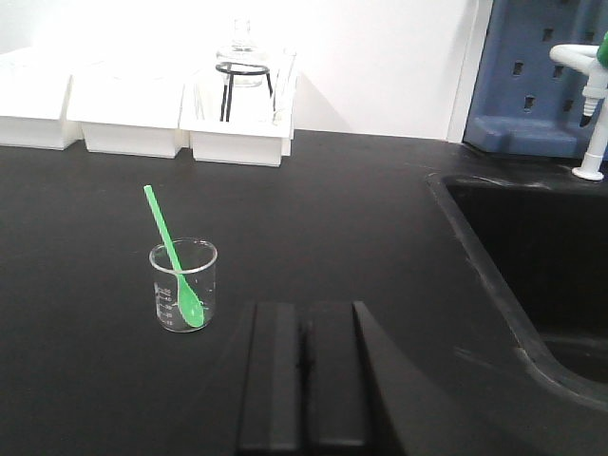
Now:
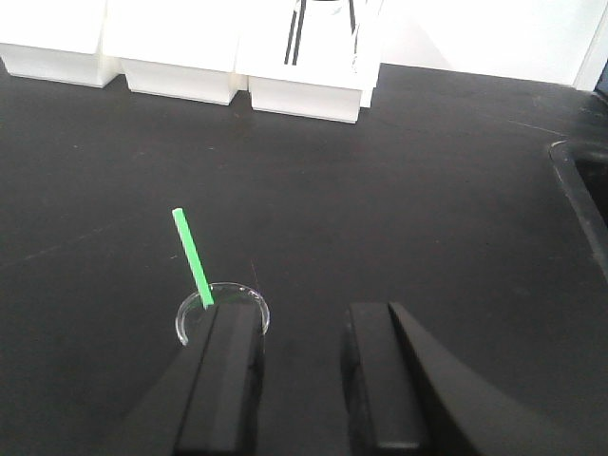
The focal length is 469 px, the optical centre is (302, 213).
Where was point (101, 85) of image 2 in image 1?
[62, 147]
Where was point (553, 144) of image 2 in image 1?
[429, 175]
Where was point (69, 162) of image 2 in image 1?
[41, 198]
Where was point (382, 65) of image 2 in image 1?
[296, 130]
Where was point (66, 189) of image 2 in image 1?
[40, 215]
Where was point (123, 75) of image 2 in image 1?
[81, 140]
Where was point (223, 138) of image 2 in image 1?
[171, 178]
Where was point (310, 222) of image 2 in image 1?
[245, 227]
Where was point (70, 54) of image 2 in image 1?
[37, 122]
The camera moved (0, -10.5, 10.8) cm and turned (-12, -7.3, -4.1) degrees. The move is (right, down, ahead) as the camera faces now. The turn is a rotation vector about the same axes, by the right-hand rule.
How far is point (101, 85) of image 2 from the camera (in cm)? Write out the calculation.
Match in image 1: (62, 147)
Lens distortion: small
With the camera's turn undone = (62, 147) rotated by (12, 7.3, 4.1) degrees = (131, 34)
Shift in y = 34 - 85 = -51 px
Pixels from centre = 34 - 213 = -179 px
Depth = (focal length * move down - pixels from centre * move ahead) / shift = (469 * (-10.5) - (-179) * 10.8) / (-51) = (-4924.5 - (-1933.2)) / (-51) = -2991.3 / (-51) = 58.7 cm
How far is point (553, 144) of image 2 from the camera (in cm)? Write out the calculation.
Match in image 1: (429, 175)
Lens distortion: small
With the camera's turn undone = (429, 175) rotated by (12, 7.3, 4.1) degrees = (509, 81)
Shift in y = 81 - 144 = -63 px
Pixels from centre = 81 - 213 = -132 px
Depth = (focal length * move down - pixels from centre * move ahead) / shift = (469 * (-10.5) - (-132) * 10.8) / (-63) = (-4924.5 - (-1425.6)) / (-63) = -3498.9 / (-63) = 55.5 cm
